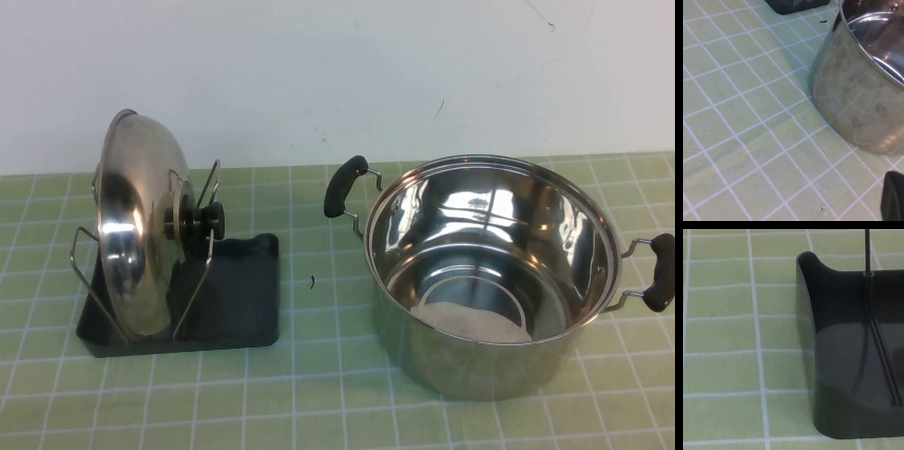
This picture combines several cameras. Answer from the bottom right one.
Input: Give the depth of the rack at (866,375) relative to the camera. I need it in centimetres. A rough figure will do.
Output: 44 centimetres.
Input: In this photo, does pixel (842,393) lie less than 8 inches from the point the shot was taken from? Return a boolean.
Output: False
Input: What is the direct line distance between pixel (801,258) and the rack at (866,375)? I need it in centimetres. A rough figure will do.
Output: 12 centimetres.
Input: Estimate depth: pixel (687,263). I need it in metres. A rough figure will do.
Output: 0.57 metres.
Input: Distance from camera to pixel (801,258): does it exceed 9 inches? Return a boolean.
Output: True
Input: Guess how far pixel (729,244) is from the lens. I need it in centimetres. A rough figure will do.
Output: 60 centimetres.
